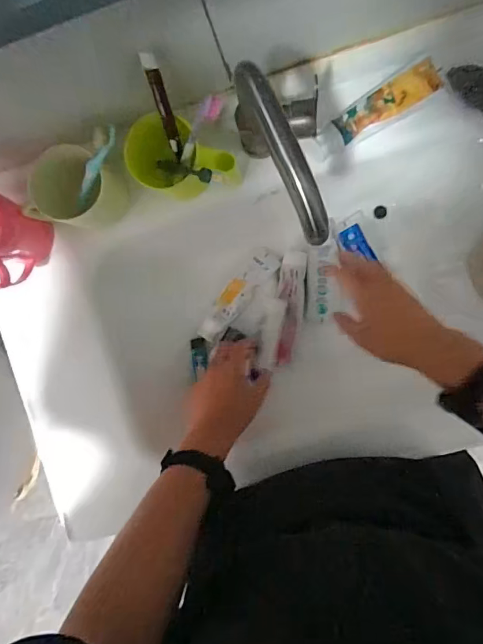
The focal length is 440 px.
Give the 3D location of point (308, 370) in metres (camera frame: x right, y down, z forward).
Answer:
(0.119, 0.084, 0.781)

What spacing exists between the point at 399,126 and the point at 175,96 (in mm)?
293

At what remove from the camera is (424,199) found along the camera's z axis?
23.79 inches

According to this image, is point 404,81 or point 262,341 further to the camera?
point 262,341

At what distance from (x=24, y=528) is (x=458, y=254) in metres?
1.620

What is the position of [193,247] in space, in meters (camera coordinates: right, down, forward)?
(-0.073, -0.115, 0.676)

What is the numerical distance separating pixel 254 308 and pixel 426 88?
0.363 metres

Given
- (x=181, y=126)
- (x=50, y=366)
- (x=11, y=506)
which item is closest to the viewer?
(x=181, y=126)

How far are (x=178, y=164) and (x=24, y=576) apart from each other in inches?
66.62

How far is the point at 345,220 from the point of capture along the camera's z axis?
2.189ft

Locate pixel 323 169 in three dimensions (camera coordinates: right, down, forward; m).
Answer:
(0.104, -0.194, 0.552)

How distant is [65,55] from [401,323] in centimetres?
49.0

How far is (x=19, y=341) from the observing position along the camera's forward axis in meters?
0.603

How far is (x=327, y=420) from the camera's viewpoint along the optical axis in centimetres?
76.6

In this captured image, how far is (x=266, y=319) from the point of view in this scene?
0.660m

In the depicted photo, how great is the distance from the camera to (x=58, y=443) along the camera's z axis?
24.89 inches

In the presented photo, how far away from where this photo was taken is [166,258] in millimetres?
668

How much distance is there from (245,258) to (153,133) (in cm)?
26.7

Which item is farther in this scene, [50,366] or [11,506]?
[11,506]

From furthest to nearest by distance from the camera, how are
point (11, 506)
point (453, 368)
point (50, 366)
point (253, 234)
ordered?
1. point (11, 506)
2. point (253, 234)
3. point (50, 366)
4. point (453, 368)

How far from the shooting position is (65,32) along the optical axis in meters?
0.493

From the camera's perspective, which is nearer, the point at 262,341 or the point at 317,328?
the point at 262,341

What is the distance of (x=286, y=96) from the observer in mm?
522
